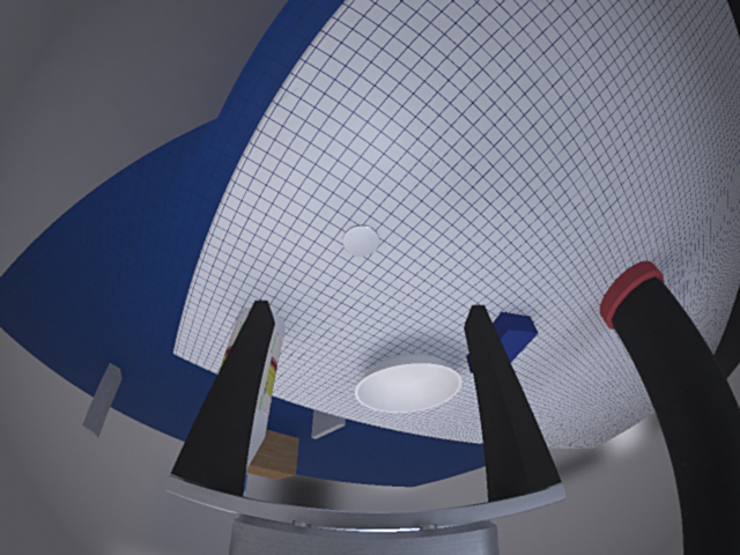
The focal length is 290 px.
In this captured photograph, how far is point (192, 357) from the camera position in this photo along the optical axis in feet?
0.953

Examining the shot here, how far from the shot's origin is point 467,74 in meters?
0.124

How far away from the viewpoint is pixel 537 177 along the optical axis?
16.2 centimetres

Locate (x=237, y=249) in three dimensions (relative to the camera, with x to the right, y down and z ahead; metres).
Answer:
(-0.096, -0.021, 0.195)

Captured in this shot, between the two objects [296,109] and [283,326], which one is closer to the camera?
[296,109]

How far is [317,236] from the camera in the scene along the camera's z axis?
19.1cm

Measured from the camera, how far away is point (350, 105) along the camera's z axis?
13.7 centimetres

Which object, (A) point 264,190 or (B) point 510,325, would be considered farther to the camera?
(B) point 510,325

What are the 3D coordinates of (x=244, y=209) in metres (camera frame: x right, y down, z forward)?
(-0.082, -0.044, 0.175)

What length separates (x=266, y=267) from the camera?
0.207 m

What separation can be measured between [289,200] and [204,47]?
544 millimetres

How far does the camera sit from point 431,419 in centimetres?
40.3

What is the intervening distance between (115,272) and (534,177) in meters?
1.752

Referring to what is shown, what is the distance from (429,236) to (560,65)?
0.145 metres

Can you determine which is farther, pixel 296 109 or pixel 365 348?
pixel 365 348

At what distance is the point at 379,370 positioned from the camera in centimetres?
24.6

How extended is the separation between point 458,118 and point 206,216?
108.1cm
